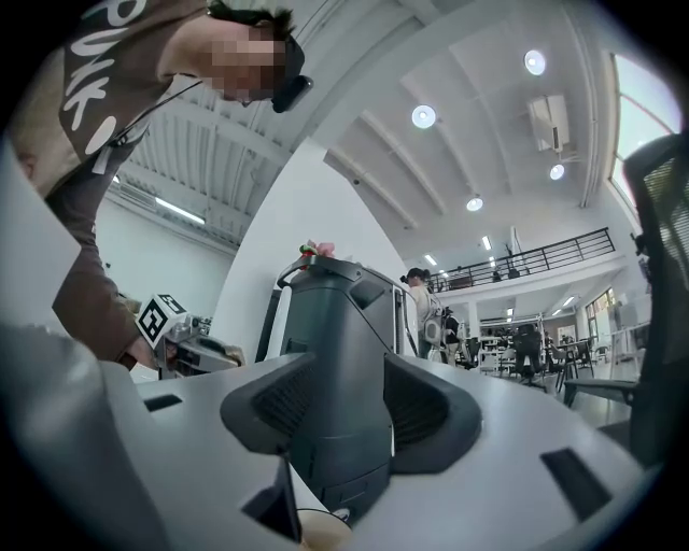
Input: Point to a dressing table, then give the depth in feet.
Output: no dressing table in view
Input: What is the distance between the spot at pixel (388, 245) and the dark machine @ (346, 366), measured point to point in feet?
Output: 10.3 feet
